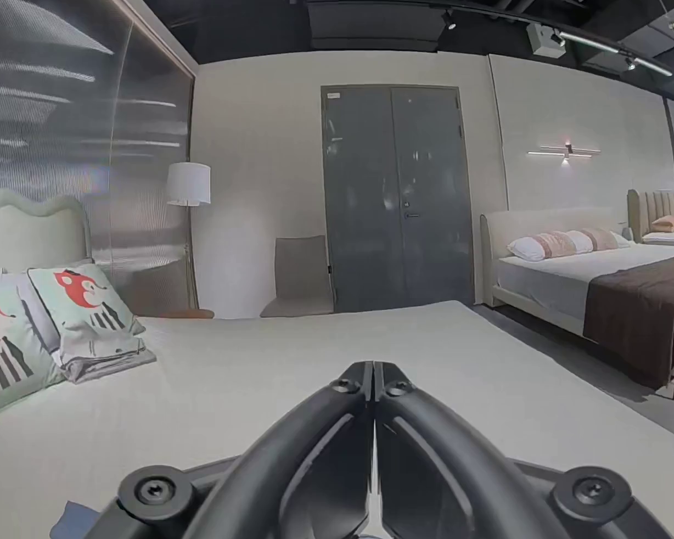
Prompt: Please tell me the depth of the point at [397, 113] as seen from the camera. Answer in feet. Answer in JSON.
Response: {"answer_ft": 9.1}

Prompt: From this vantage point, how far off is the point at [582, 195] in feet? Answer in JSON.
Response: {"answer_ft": 9.2}

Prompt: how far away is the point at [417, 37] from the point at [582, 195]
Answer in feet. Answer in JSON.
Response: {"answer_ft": 8.5}

